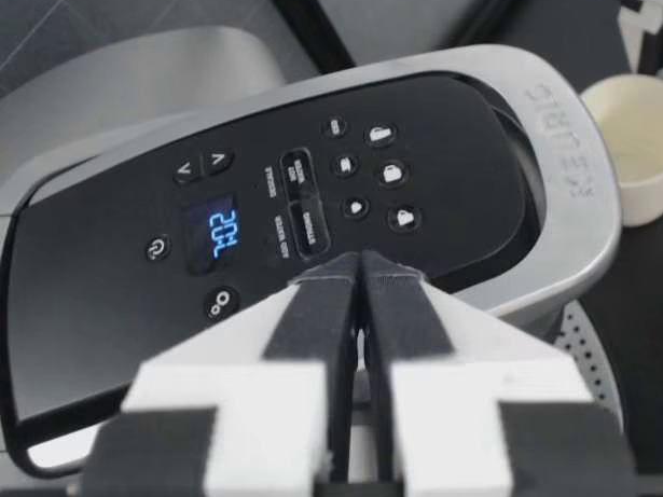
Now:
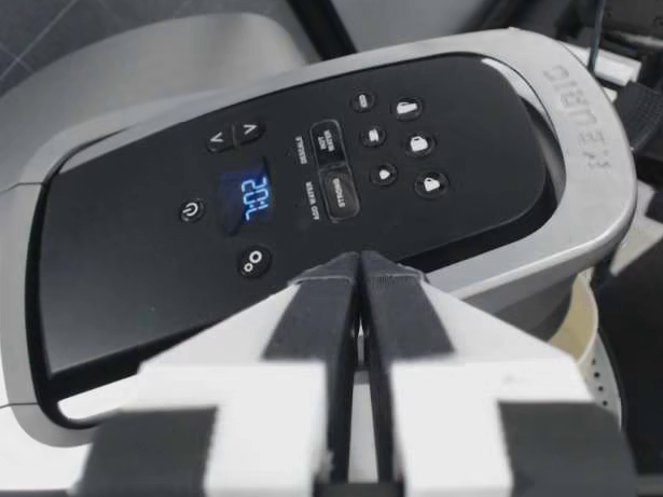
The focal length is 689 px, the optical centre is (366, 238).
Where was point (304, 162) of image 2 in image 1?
[273, 195]
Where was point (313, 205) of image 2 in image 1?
[282, 241]
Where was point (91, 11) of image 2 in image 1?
[65, 25]
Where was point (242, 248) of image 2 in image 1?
[208, 288]
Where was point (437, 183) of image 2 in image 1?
[411, 217]
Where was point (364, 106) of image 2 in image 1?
[337, 132]
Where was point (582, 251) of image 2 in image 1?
[564, 287]
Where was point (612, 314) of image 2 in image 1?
[616, 315]
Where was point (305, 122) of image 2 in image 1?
[275, 150]
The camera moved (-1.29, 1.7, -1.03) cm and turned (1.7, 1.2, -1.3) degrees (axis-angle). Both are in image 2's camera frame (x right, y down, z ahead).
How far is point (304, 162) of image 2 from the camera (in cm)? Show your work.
Same point in image 1: (273, 195)
Lens distortion: small
Without the rotation = (273, 195) rotated by (-1.7, -1.2, 1.3) degrees = (259, 213)
Disparity in y = 213 − 162 = 51 px
Pixels from centre = 213 − 238 = -25 px
Depth = (focal length × move down − pixels from centre × move ahead) / disparity = (689 × 1.7 − (-25) × (-1.03)) / 51 = (1171.3 − 25.75) / 51 = 1145.55 / 51 = 22.5 cm
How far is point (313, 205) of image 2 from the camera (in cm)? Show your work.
Same point in image 1: (282, 241)
Lens distortion: small
Without the rotation = (282, 241) rotated by (-1.7, -1.2, 1.3) degrees = (267, 259)
Disparity in y = 259 − 205 = 54 px
Pixels from centre = 259 − 238 = 21 px
Depth = (focal length × move down − pixels from centre × move ahead) / disparity = (689 × 1.7 − 21 × (-1.03)) / 54 = (1171.3 − (-21.63)) / 54 = 1192.93 / 54 = 22.1 cm
